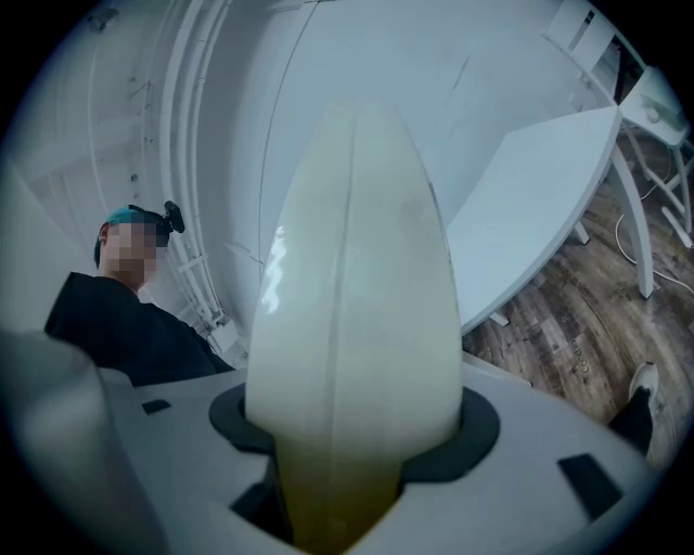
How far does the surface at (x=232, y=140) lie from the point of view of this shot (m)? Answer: The surface at (x=232, y=140) sits about 0.991 metres away.
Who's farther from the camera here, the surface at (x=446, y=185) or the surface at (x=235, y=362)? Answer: Farther: the surface at (x=235, y=362)
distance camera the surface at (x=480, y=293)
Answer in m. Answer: About 0.370 metres from the camera.
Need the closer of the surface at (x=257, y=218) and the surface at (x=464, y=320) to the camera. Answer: The surface at (x=464, y=320) is the nearer one.
